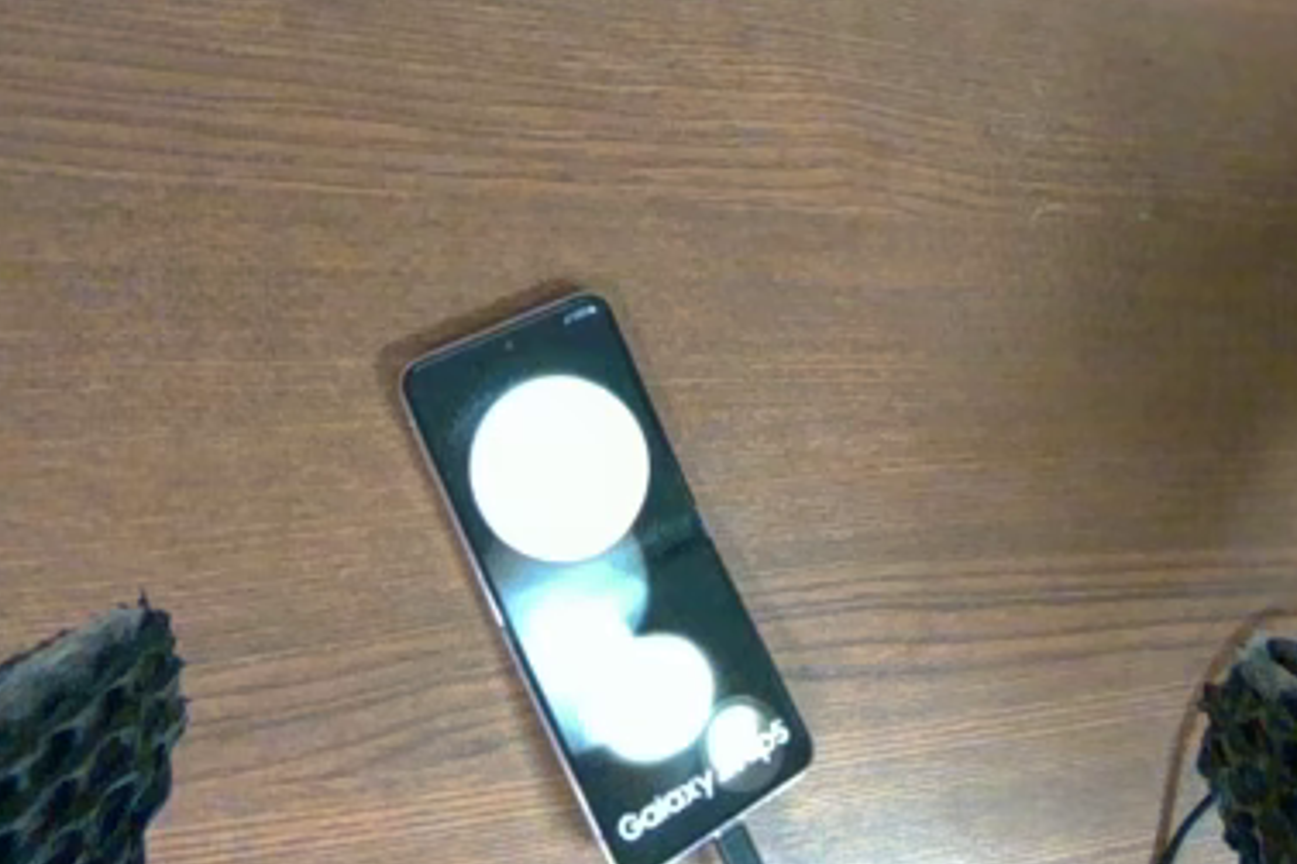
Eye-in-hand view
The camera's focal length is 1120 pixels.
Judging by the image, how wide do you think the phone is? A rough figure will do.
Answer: 7 centimetres.
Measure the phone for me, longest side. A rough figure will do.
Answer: 16 centimetres.
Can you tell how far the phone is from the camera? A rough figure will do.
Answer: 34 centimetres.
